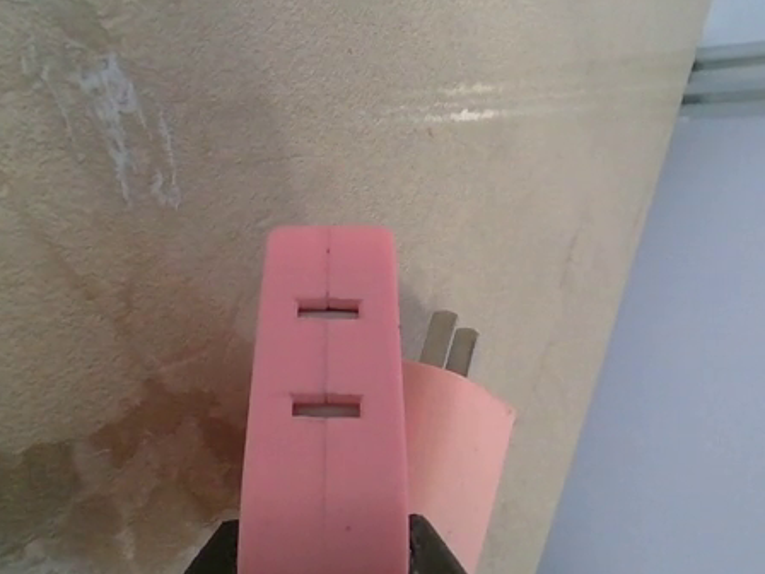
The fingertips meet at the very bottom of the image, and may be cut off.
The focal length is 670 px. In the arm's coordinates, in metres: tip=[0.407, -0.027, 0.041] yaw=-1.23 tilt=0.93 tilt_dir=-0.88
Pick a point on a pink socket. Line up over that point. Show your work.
Pink socket: at (323, 545)
Spot straight below the gripper: (177, 496)
Gap right in the image: about -0.023 m, ignoring height (the point only appears right of the landing spot because of the viewpoint)
Gap up in the image: about 0.018 m, ignoring height (the point only appears below the landing spot because of the viewpoint)
Image right, in the arm's axes = (cos(yaw), sin(yaw)) = (cos(-1.23), sin(-1.23)) = (0.334, -0.942)
Image up, in the arm's axes = (-sin(yaw), cos(yaw)) = (0.942, 0.334)
Move = gap right * image right + gap up * image up = -0.023 * (0.334, -0.942) + 0.018 * (0.942, 0.334) = (0.009, 0.028) m
Goal = tip + move = (0.407, -0.027) + (0.009, 0.028) = (0.416, 0.001) m
Distance to move = sqrt(0.009^2 + 0.028^2) = 0.029 m
Lined up before moving (within 0.02 m)? 0.029 >= 0.02, so no
